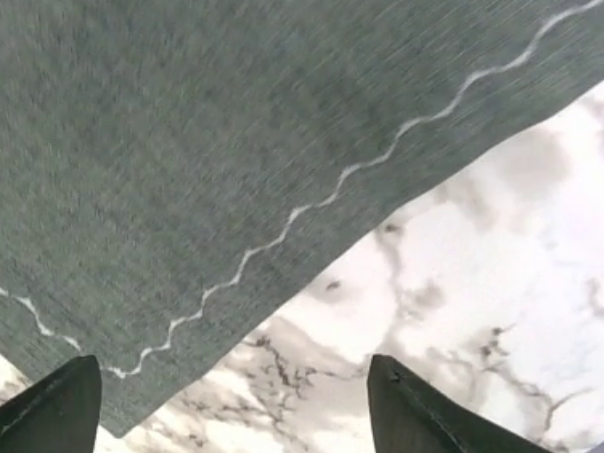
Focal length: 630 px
The surface at x=579, y=158 sits 22.0 centimetres from the camera.
The surface at x=208, y=379 sits 24.9 centimetres from the camera.
The surface at x=522, y=379 sits 26.3 centimetres from the camera.
The surface at x=182, y=293 sits 22.9 centimetres from the camera.
The surface at x=48, y=183 sits 20.6 centimetres from the camera.
The surface at x=355, y=257 sits 23.0 centimetres from the camera.
The surface at x=542, y=127 has a depth from the camera of 21.4 centimetres.
Going straight from the surface at x=182, y=293 to the surface at x=542, y=127 covers 13.5 centimetres.
